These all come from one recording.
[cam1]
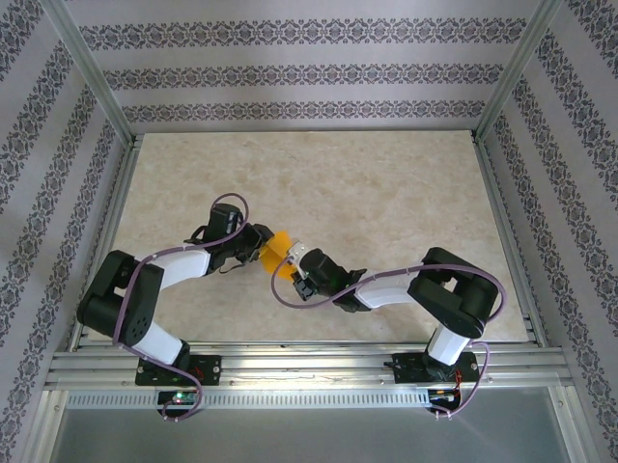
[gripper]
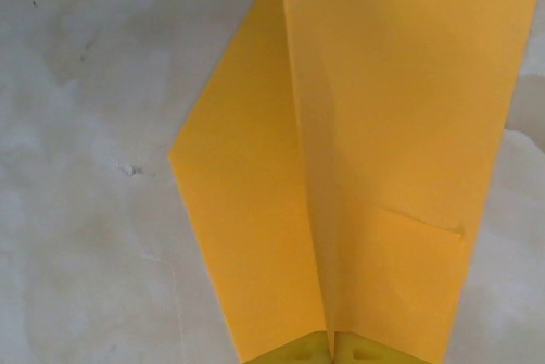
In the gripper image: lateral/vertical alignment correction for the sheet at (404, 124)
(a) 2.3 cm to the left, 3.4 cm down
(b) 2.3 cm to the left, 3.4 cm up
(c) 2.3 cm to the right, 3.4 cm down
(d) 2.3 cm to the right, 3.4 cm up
(d) 2.3 cm to the right, 3.4 cm up
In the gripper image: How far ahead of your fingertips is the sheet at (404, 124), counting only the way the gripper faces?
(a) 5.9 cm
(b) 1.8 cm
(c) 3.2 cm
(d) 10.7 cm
(a) 5.9 cm
